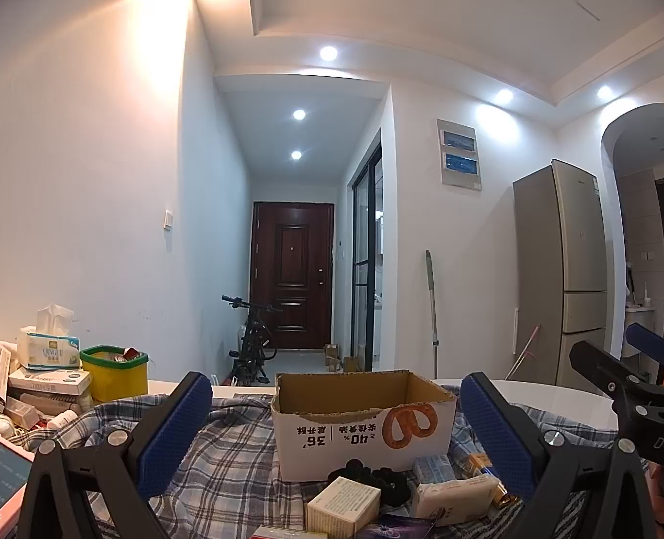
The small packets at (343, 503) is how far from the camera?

0.183 metres

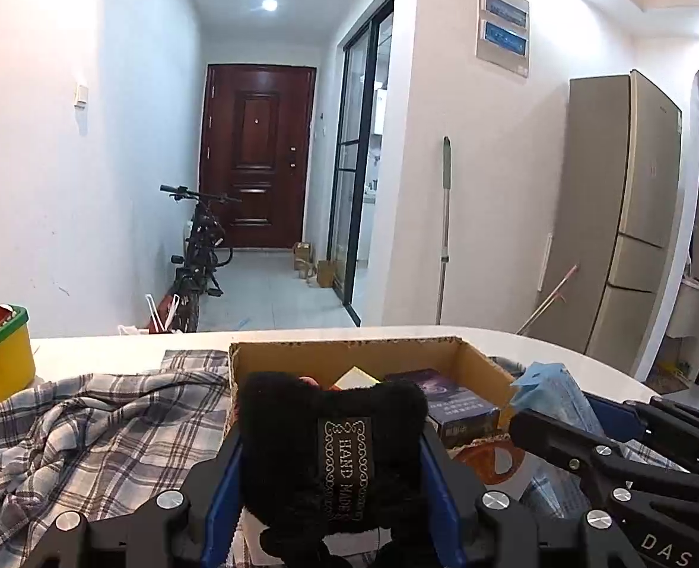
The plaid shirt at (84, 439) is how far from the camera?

0.238 metres

